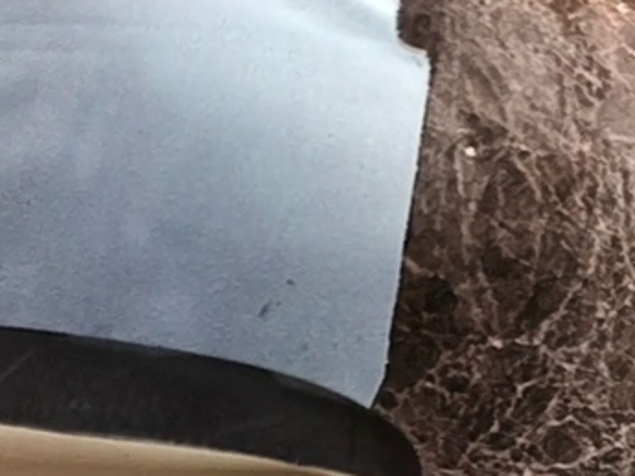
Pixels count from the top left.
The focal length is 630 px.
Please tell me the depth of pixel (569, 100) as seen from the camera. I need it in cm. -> 10.0 centimetres
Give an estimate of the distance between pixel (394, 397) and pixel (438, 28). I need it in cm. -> 6.5 centimetres
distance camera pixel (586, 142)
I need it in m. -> 0.100 metres
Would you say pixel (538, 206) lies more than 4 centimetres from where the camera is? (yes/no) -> yes
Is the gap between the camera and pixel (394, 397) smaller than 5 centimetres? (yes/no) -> no
